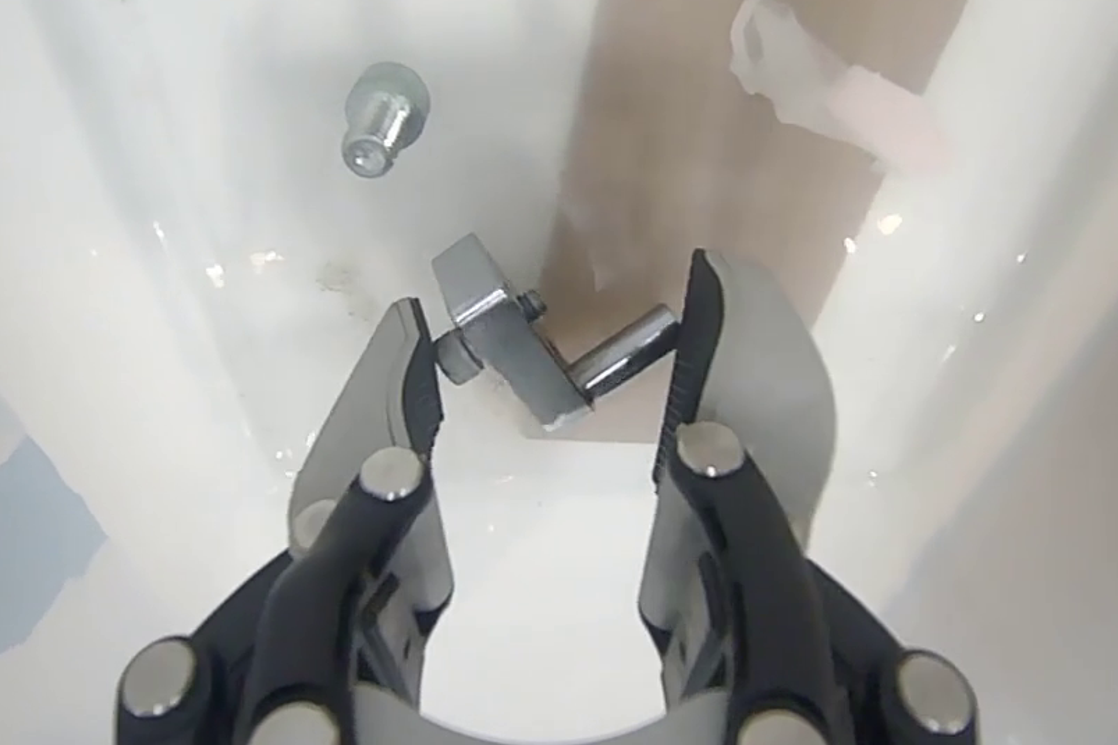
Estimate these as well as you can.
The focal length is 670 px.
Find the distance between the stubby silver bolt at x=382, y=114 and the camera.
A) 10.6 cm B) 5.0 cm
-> A)
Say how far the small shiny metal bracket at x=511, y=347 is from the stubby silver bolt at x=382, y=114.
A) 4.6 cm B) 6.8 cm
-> A)
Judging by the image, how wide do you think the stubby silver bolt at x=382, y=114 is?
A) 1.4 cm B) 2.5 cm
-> A)
